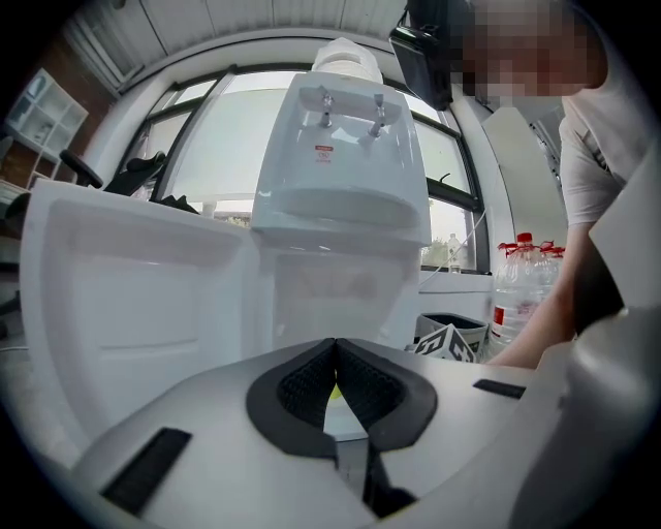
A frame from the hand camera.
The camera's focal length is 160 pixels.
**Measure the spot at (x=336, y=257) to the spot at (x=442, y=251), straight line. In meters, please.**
Roughly 1.157 meters

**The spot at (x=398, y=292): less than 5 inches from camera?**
No

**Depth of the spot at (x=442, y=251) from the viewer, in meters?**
Roughly 1.043 meters

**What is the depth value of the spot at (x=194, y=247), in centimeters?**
Roughly 16.1 centimeters

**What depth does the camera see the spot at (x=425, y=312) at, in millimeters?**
Roughly 586 millimeters

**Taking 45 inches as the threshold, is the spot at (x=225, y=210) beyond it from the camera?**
No

